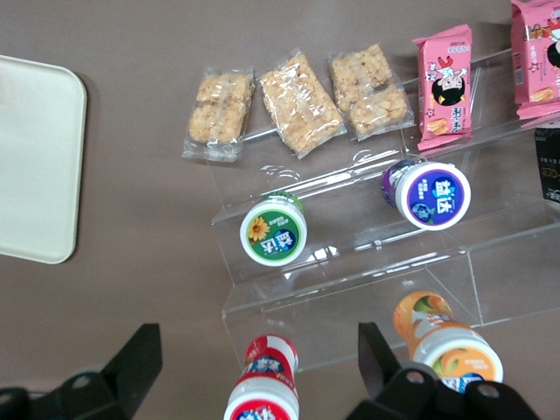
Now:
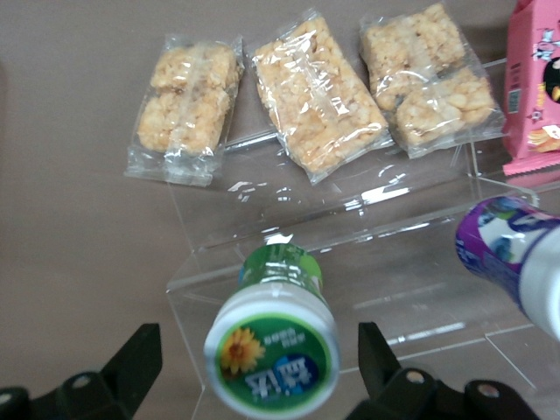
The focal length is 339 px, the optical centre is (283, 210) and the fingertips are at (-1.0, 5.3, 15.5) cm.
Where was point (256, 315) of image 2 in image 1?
[265, 210]
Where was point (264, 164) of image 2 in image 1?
[269, 148]
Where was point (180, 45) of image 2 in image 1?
[213, 73]
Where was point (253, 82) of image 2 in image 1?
[260, 96]
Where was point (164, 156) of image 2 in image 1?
[207, 144]
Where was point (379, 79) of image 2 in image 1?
[339, 92]
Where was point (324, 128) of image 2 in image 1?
[305, 124]
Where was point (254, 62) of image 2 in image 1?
[261, 83]
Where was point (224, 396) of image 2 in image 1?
[250, 253]
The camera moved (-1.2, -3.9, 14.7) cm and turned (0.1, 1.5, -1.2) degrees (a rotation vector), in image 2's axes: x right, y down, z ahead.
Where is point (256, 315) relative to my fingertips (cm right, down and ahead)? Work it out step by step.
Same point in image 1: (265, 210)
Lens distortion: small
Without the rotation = (265, 210) rotated by (-0.1, -1.5, 1.2) degrees = (256, 210)
Shift in y = 210 - 315 = -105 px
Pixels from centre = 210 - 210 = 0 px
Depth = (focal length * move down - pixels from centre * move ahead) / shift = (339 * (-3.9) - 0 * 14.7) / (-105) = (-1322.1 - 0) / (-105) = -1322.1 / (-105) = 12.6 cm
Right of the camera = (x - centre x) * depth / focal length = (256 - 283) * 12.6 / 339 = -1.0 cm
Down from the camera = (y - centre y) * depth / focal length = (315 - 210) * 12.6 / 339 = 3.9 cm
From the fingertips = (right, down, depth) - fingertips = (-1.0, 3.9, 12.6) - (-1.0, 5.3, 15.5) = (0.0, -1.4, -2.9) cm
Would closing now pinch that exact spot? maybe
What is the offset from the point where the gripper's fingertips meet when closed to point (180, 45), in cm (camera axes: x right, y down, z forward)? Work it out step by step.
Same point in image 1: (213, 73)
Lens distortion: small
Without the rotation = (213, 73) rotated by (-0.1, -1.5, 1.2) degrees = (207, 71)
Shift in x = 207 - 180 = 27 px
Pixels from centre = 207 - 283 = -76 px
Depth = (focal length * move right - pixels from centre * move ahead) / shift = (339 * (-1.2) - (-76) * 14.7) / 27 = (-406.8 - (-1117.2)) / 27 = 710.4 / 27 = 26.3 cm
Right of the camera: about -8.1 cm
Down from the camera: about -13.1 cm
From the fingertips = (right, down, depth) - fingertips = (-8.1, -13.1, 26.3) - (-1.0, 5.3, 15.5) = (-7.1, -18.4, 10.8) cm
Would closing now pinch that exact spot? no
